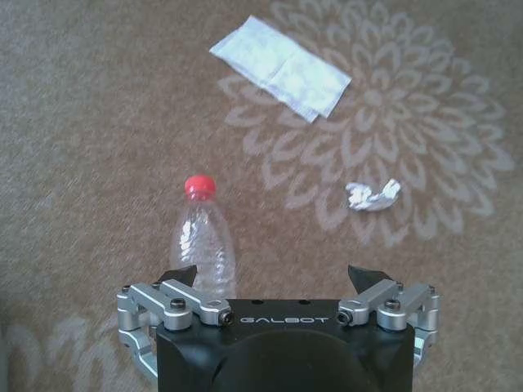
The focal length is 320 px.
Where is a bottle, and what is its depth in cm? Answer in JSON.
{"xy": [203, 242], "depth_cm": 31.4}
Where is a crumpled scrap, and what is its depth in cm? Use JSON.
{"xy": [373, 196], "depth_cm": 39.7}
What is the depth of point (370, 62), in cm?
50.8
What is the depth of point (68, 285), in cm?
32.3
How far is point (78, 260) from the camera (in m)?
0.333
